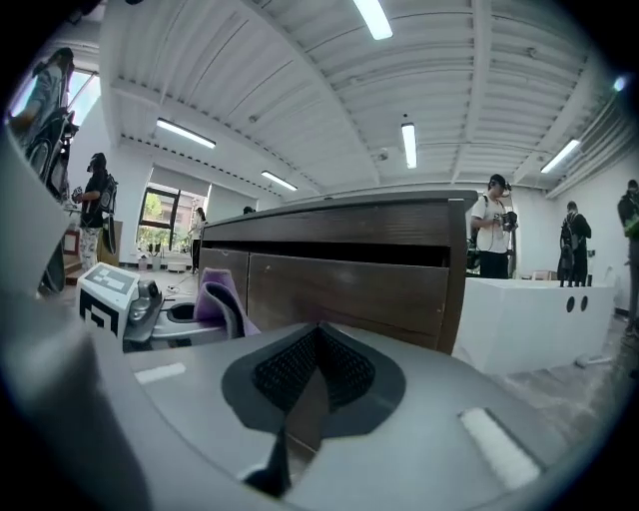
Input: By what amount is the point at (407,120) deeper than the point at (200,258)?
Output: 1.24 m
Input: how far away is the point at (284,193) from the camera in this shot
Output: 5.34 m
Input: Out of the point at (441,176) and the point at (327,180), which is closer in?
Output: The point at (441,176)
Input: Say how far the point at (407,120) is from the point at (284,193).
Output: 4.49 m
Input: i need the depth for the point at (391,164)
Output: 3.06 m
